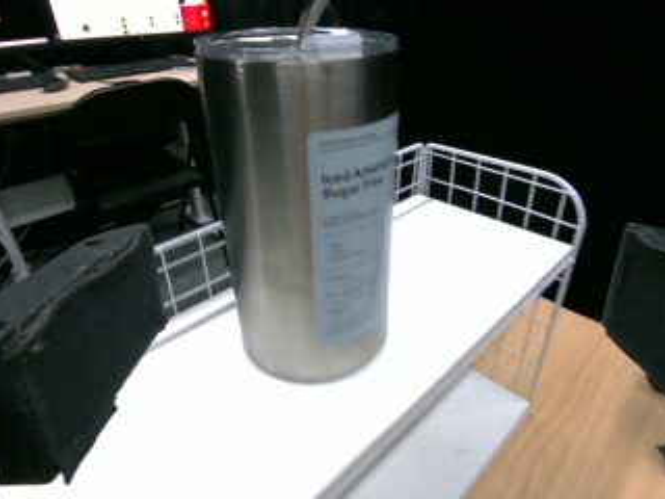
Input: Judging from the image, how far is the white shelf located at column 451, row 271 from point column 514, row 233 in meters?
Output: approximately 0.083 meters
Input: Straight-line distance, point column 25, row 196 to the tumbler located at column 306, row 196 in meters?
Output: approximately 1.887 meters
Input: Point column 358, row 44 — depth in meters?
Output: approximately 0.160 meters
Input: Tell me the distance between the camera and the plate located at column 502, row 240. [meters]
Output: I can't see the plate here.
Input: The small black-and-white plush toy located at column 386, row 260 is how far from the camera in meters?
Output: I'd need a view that shows the small black-and-white plush toy, and this one doesn't.
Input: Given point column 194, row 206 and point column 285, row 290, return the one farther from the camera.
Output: point column 194, row 206
